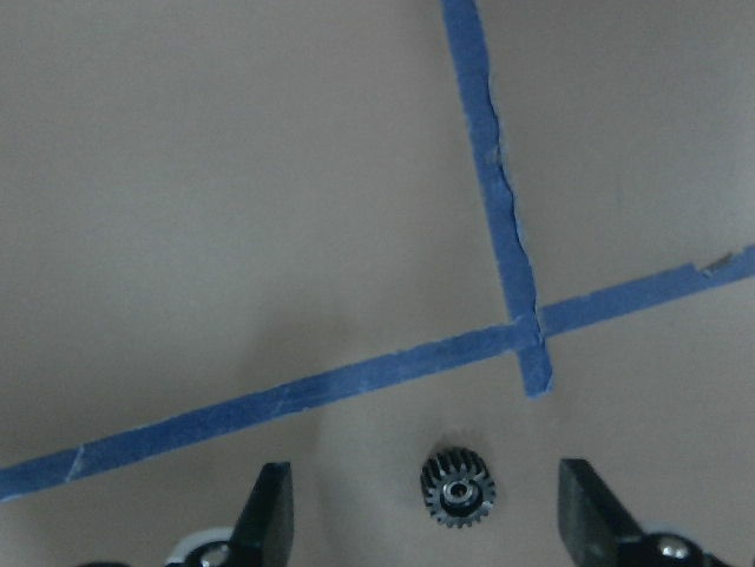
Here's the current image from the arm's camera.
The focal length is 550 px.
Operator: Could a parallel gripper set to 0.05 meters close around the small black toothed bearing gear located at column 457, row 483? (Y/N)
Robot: Y.
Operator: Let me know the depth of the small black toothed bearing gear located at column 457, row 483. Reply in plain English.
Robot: From the viewpoint of this photo, the small black toothed bearing gear located at column 457, row 483 is 16.7 centimeters away.
